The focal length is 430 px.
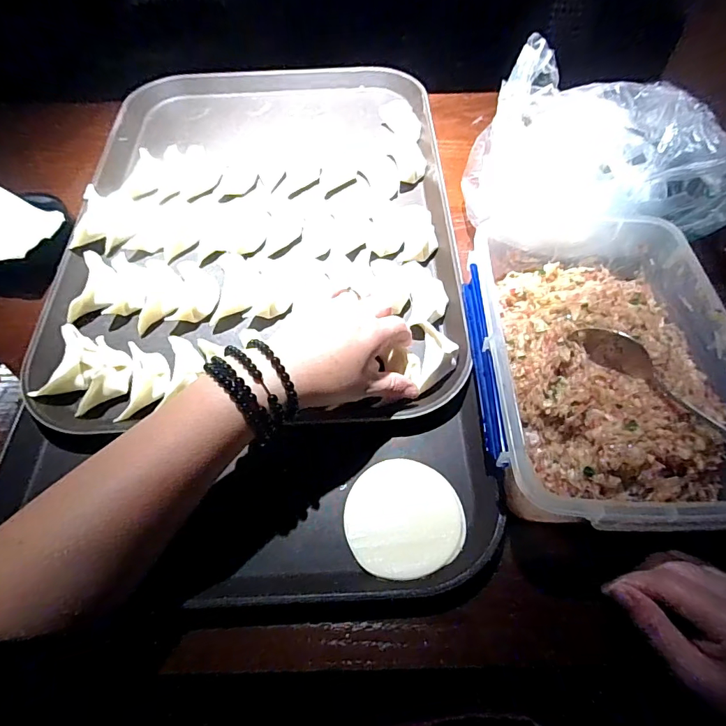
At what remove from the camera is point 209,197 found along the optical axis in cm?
47.7

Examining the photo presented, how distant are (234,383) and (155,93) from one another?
0.524 meters

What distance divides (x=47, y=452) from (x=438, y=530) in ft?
1.048

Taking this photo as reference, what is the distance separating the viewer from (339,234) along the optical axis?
1.461 feet

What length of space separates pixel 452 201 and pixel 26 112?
1.674ft

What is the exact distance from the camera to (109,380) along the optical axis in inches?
14.12

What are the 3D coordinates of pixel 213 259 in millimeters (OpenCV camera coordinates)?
(-146, -100, 433)

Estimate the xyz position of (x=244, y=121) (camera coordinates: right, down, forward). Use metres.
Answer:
(-0.150, -0.304, 0.568)

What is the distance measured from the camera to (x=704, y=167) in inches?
14.21

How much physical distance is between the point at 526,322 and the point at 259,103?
18.85 inches

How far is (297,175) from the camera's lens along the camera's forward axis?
19.80 inches

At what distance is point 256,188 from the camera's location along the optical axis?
0.492 metres

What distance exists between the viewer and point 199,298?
0.405 meters

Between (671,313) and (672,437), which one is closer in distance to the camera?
(672,437)

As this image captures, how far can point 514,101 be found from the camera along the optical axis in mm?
377

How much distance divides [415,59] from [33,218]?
0.552m

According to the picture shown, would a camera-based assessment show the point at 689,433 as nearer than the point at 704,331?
Yes

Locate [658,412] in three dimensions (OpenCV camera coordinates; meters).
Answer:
(0.204, 0.035, 0.288)

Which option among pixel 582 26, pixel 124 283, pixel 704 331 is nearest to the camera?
pixel 704 331

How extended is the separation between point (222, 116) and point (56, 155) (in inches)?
8.28

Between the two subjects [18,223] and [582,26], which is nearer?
[18,223]

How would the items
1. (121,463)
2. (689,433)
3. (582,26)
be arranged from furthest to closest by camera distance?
(582,26)
(689,433)
(121,463)

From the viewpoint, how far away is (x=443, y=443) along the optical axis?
344 mm
